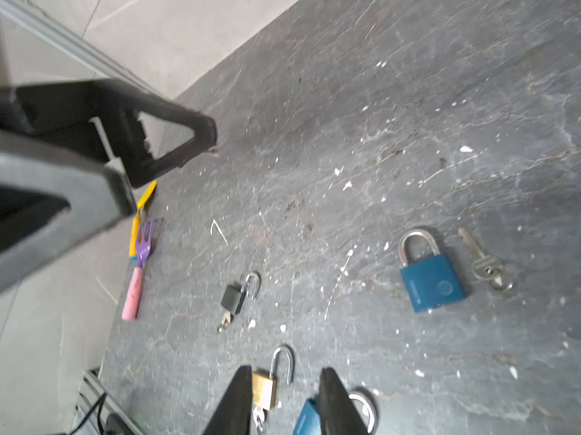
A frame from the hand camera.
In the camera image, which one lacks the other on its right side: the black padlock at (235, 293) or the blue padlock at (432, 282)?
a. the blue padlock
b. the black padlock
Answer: a
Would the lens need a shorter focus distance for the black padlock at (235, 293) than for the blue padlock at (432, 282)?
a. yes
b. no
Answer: b
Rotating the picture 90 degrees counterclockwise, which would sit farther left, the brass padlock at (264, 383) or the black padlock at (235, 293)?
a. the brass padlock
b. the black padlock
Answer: b
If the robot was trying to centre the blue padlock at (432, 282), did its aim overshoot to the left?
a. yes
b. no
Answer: a
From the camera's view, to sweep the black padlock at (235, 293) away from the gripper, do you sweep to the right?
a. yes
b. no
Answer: b
